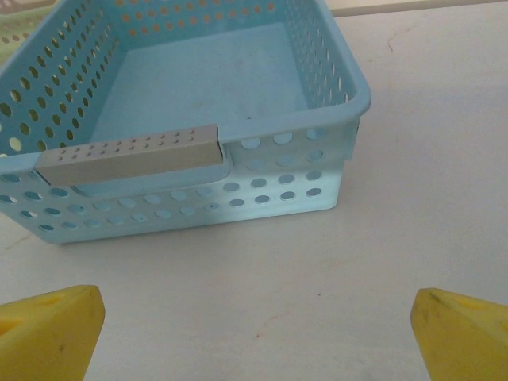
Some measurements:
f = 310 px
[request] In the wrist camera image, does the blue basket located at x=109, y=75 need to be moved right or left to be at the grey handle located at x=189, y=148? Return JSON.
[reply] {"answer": "right"}
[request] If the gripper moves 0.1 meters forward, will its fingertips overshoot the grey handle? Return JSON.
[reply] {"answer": true}
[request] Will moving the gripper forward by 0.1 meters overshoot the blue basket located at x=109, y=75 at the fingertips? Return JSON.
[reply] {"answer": false}
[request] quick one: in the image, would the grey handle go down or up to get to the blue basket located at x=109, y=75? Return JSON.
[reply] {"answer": "up"}
